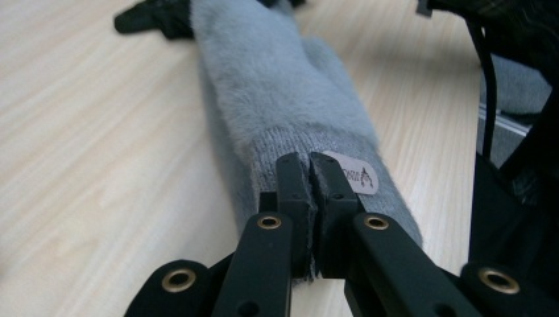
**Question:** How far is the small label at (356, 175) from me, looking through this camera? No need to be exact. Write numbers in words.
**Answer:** fourteen centimetres

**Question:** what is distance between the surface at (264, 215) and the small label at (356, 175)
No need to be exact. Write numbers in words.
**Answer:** eight centimetres

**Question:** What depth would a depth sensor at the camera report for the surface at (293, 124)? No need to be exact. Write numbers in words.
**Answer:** sixteen centimetres

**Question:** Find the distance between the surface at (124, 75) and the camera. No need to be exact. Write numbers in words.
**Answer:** twenty-six centimetres

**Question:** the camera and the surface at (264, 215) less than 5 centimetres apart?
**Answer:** no

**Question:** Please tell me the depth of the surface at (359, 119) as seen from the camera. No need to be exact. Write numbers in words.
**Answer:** eighteen centimetres

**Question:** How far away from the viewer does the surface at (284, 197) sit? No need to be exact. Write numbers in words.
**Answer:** eight centimetres

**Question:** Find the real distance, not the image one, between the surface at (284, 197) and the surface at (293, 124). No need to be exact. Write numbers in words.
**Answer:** nine centimetres

